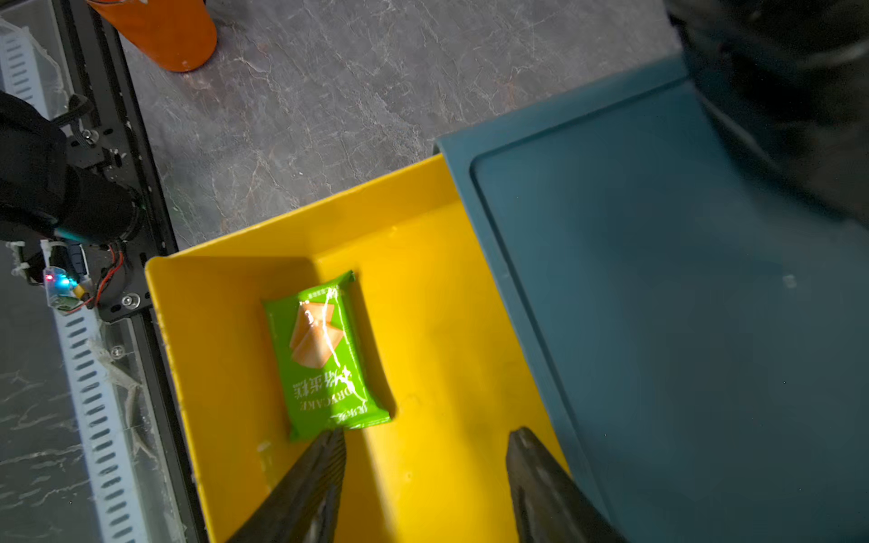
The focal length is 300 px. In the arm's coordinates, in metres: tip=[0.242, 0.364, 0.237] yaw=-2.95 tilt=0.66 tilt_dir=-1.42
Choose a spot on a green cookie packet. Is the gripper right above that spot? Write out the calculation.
Green cookie packet: at (330, 400)
Spot straight below the gripper: (423, 397)
Offset right in the picture: about -0.048 m
Offset up in the picture: about 0.000 m
Picture right, in the arm's axes = (cos(yaw), sin(yaw)) = (cos(-2.95), sin(-2.95)) = (-0.982, -0.190)
Picture up, in the arm's axes = (-sin(yaw), cos(yaw)) = (0.190, -0.982)
Move = offset right * picture right + offset up * picture up = -0.048 * (-0.982, -0.190) + 0.000 * (0.190, -0.982) = (0.047, 0.009) m
Target = tip + move = (0.242, 0.364) + (0.047, 0.009) = (0.289, 0.373) m
Length of the move = sqrt(0.047^2 + 0.009^2) = 0.048 m
Lined up (within 0.02 m)? 0.048 >= 0.02, so no
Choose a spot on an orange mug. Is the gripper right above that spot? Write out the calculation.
Orange mug: at (170, 29)
Spot straight below the gripper: (423, 397)
Offset right in the picture: about -0.260 m
Offset up in the picture: about 0.316 m
Picture right, in the arm's axes = (cos(yaw), sin(yaw)) = (cos(-2.95), sin(-2.95)) = (-0.982, -0.190)
Picture up, in the arm's axes = (-sin(yaw), cos(yaw)) = (0.190, -0.982)
Move = offset right * picture right + offset up * picture up = -0.260 * (-0.982, -0.190) + 0.316 * (0.190, -0.982) = (0.315, -0.261) m
Target = tip + move = (0.242, 0.364) + (0.315, -0.261) = (0.557, 0.103) m
Length of the move = sqrt(0.315^2 + (-0.261)^2) = 0.409 m
Lined up (within 0.02 m)? 0.409 >= 0.02, so no
